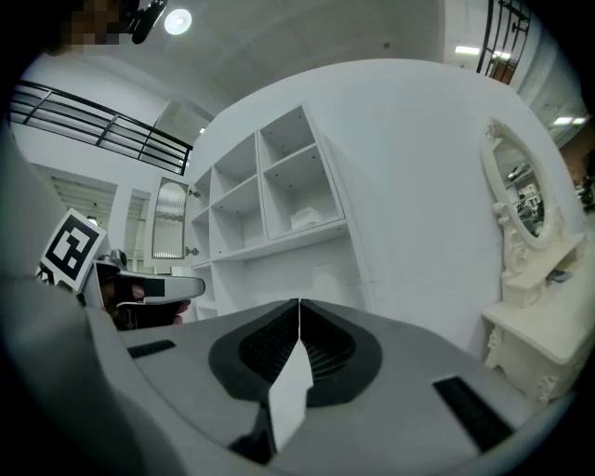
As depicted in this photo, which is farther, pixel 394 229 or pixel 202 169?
pixel 202 169

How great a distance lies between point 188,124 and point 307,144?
4305 millimetres

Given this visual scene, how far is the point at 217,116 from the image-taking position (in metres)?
1.809

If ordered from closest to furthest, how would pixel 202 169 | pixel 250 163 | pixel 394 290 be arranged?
pixel 394 290 < pixel 250 163 < pixel 202 169

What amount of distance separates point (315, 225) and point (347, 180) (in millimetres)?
374

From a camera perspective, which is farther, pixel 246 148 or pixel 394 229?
pixel 246 148

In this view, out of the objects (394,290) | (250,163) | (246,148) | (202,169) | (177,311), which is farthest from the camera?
(202,169)

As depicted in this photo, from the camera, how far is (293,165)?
57.6 centimetres

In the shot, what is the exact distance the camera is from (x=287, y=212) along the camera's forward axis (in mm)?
702

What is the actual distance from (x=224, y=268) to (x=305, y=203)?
596 millimetres

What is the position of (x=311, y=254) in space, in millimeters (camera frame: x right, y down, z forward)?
(65, 100, 717)

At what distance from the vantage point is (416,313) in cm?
45.1

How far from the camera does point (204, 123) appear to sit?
9.270ft

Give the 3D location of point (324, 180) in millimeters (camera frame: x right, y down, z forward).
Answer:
(137, -291, 721)

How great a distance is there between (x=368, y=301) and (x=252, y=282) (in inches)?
28.41

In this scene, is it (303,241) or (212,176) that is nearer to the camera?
(303,241)

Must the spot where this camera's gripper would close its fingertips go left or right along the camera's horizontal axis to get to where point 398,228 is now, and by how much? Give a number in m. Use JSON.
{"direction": "right", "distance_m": 0.434}

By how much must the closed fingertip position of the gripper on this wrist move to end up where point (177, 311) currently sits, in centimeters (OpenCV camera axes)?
(-14.6, 4.3, 2.3)

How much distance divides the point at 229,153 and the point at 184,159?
2.458 m

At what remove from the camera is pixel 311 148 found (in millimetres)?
496

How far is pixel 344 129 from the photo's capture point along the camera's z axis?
69.2 centimetres

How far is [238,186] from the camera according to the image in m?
0.661

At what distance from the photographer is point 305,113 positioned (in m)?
0.529

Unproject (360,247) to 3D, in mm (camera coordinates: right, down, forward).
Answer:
(176, 37, 387)

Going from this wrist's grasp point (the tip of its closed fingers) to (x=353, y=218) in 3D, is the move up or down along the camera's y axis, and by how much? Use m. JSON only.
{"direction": "up", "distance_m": 0.132}

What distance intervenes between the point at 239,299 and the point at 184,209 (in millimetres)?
757

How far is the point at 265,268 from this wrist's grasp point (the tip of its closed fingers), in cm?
76.7
